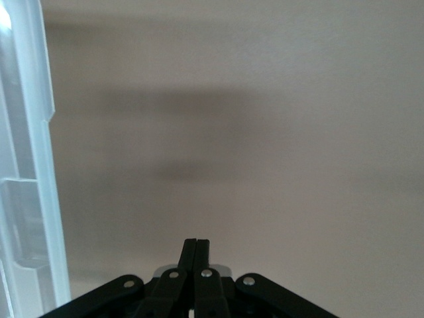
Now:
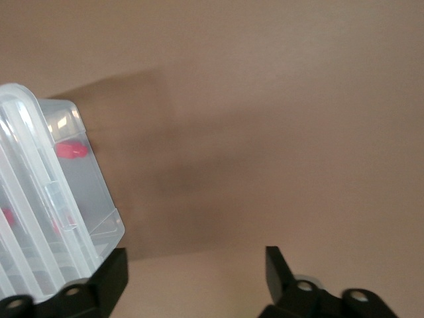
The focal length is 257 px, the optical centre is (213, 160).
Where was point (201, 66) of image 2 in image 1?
[125, 21]
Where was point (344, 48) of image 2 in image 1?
[331, 58]
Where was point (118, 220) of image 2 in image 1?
out of view
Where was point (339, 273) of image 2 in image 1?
out of view
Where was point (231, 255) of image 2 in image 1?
hidden
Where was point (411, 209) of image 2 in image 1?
[349, 284]
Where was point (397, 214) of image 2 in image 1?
[332, 287]
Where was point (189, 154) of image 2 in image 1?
[85, 144]
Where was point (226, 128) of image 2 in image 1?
[144, 124]
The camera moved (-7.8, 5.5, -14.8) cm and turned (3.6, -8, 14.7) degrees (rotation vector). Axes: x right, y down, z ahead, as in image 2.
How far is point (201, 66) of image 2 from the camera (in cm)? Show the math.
In image 1: (125, 21)
Lens distortion: small
With the camera's turn undone = (125, 21) rotated by (-3.6, 8, -14.7) degrees = (137, 67)
Parallax in x = 137 − 201 = -64 px
Pixels from centre = 137 − 213 = -76 px
Depth = (focal length × move right − pixels from centre × move ahead) ÷ parallax = (257 × (-7.8) − (-76) × (-14.8)) ÷ (-64) = (-2004.6 − 1124.8) ÷ (-64) = -3129.4 ÷ (-64) = 48.9 cm
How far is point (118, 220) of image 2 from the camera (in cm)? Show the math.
In image 1: out of view, so can't triangulate
Estimated depth ≈ 60.8 cm
